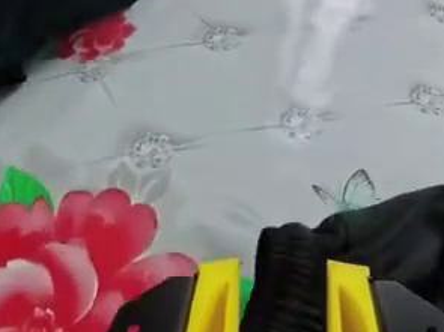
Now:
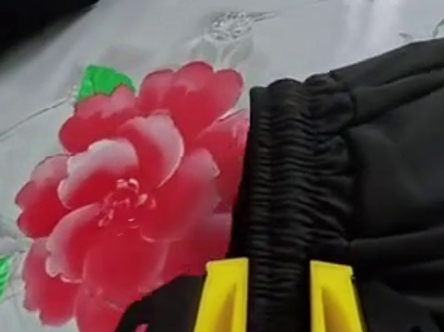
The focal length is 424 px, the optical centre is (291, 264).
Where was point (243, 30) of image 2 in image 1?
[162, 159]
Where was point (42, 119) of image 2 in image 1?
out of view
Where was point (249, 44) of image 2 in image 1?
[166, 177]
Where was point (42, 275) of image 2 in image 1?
out of view
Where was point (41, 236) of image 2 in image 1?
out of view
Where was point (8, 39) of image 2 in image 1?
out of view
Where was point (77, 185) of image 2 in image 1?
out of view
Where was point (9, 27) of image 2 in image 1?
out of view
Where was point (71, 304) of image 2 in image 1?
out of view
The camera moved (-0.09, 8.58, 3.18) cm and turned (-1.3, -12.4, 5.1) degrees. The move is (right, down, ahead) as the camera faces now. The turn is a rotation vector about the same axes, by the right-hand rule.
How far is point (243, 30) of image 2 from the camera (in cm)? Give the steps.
In image 1: (162, 159)
Lens distortion: too large to triangulate
Depth ≈ 26.8 cm
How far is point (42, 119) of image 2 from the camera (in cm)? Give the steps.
In image 1: out of view, so can't triangulate
Depth ≈ 27.6 cm
